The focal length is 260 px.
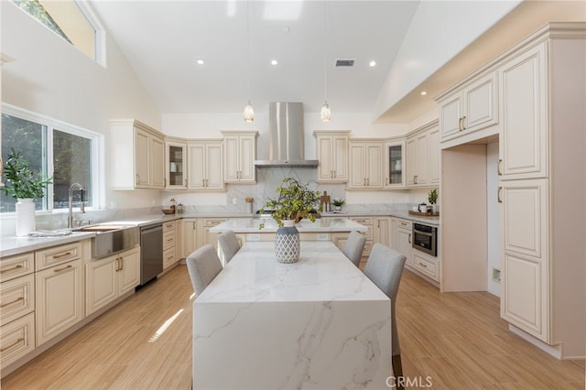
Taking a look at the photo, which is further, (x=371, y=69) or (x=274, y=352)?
(x=371, y=69)

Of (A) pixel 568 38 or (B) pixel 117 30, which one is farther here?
(B) pixel 117 30

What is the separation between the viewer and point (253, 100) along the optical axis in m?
5.07

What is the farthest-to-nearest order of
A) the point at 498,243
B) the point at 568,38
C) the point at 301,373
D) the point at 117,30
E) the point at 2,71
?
the point at 117,30 → the point at 498,243 → the point at 2,71 → the point at 568,38 → the point at 301,373

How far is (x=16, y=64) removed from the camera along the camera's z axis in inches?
96.3

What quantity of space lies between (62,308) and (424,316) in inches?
133

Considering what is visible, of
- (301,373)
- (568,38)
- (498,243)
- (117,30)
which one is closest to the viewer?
(301,373)

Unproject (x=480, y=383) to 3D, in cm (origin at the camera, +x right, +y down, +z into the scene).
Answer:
(125, 125, 174)

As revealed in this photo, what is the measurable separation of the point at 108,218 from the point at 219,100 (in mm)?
2813

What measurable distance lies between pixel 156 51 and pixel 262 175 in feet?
8.83

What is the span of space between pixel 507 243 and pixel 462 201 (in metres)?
1.09

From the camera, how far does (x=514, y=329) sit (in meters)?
2.34

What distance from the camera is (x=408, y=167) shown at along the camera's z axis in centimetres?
465

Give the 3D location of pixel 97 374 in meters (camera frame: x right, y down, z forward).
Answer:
(-1.40, 1.29, 1.87)

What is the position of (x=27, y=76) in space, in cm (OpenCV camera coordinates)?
(-260, -116, 256)

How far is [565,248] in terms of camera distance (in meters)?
1.96

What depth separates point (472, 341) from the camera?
222cm

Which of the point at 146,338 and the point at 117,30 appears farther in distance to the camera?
the point at 117,30

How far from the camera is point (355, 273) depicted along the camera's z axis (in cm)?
158

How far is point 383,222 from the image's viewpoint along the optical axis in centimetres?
475

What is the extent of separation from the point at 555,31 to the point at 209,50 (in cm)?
412

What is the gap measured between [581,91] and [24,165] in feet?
15.0

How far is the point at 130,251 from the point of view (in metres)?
3.26
